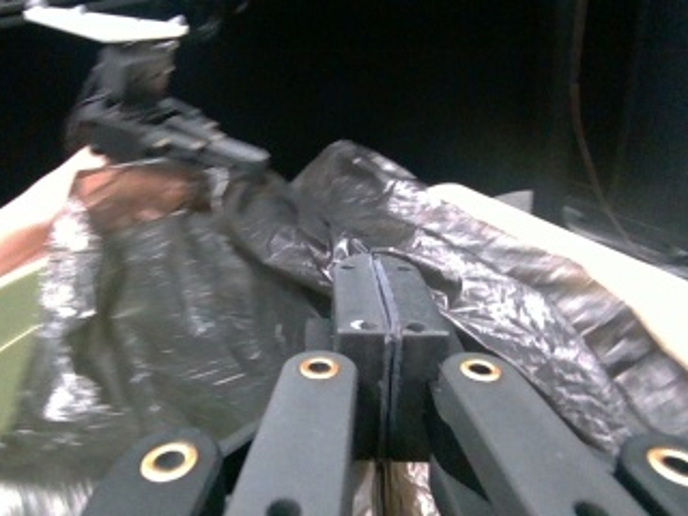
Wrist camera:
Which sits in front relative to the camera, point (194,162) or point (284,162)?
point (194,162)
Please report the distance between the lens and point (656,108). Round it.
1.3m
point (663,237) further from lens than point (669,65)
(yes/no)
yes
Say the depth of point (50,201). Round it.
0.3m
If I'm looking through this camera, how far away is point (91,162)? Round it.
0.3m
